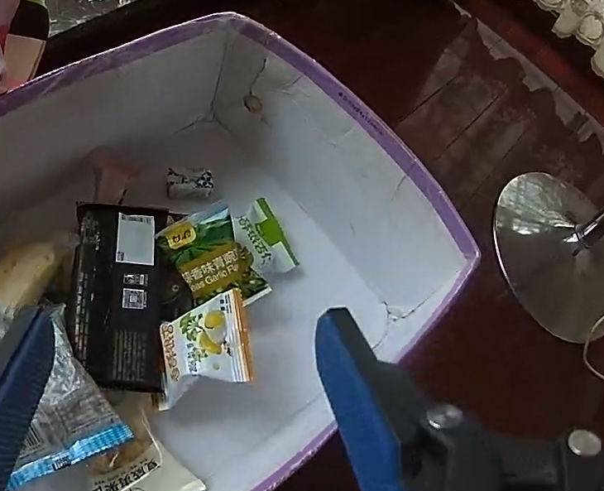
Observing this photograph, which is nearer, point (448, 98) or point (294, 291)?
point (294, 291)

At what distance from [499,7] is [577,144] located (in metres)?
0.514

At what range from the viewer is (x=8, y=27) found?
0.471 metres

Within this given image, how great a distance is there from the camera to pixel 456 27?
155.2 cm

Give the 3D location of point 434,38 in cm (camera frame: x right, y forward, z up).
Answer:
(44.4, 148.4, 62.8)

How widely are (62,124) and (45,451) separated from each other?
211 mm

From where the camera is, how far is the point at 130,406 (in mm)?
291

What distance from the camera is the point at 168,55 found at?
12.76 inches

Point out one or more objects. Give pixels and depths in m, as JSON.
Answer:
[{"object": "yellow cake packet", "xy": [24, 273], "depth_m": 0.282}, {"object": "long black packet", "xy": [121, 299], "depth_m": 0.305}, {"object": "green pea packet", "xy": [216, 260], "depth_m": 0.332}]

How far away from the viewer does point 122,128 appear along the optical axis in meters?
0.356

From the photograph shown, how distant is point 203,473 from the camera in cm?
29.8

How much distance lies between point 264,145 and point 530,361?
33.30 inches

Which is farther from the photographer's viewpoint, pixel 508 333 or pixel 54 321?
pixel 508 333

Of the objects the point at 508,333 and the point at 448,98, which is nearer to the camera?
the point at 508,333

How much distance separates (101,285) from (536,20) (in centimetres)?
163.3

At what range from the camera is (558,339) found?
40.21 inches

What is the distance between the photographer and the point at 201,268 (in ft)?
1.086

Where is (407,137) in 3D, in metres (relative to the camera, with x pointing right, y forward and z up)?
(0.272, 1.251, 0.264)
